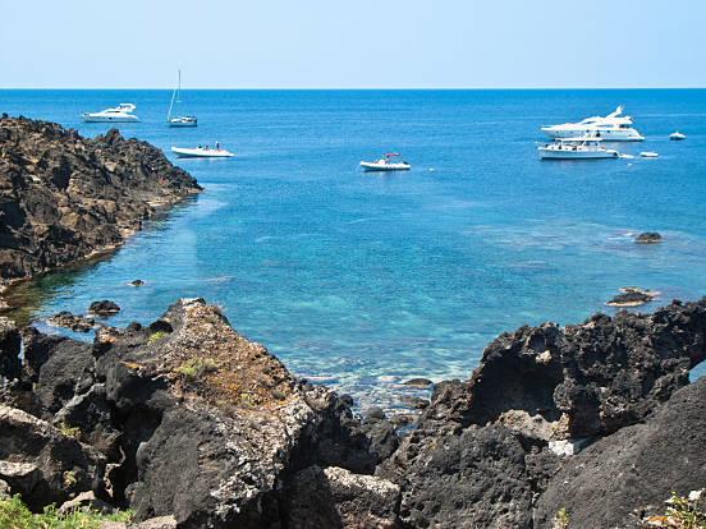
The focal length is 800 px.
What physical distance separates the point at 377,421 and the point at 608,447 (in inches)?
463

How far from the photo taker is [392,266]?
4888cm

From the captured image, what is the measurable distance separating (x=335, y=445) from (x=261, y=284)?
31862 millimetres

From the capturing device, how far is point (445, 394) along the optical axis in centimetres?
1816

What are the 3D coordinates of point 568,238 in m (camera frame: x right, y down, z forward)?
(15.57, -1.89, 57.52)

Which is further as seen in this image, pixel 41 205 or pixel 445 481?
pixel 41 205

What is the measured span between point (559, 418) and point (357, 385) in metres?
13.6

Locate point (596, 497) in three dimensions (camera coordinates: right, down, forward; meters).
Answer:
(2.99, 2.87, 9.77)

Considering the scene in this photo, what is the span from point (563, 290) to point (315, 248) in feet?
62.2

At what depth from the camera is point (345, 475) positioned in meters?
10.8

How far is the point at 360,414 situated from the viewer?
1000 inches

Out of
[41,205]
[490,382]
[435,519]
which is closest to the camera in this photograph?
[435,519]

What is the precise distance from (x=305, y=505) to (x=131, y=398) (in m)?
3.05

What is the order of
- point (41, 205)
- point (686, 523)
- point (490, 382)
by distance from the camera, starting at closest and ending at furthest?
point (686, 523) → point (490, 382) → point (41, 205)

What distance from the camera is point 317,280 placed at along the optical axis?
45404mm

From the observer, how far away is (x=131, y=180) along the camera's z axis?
242ft

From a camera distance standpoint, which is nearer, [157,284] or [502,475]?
[502,475]

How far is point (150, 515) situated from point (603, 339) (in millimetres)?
10031

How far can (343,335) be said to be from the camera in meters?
34.9

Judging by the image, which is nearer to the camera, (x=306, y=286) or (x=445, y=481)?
(x=445, y=481)

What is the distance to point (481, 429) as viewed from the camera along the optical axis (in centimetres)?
1209

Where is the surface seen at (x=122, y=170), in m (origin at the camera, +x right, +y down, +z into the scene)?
(-20.98, -8.55, 72.90)

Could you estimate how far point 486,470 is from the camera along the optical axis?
11.4 meters
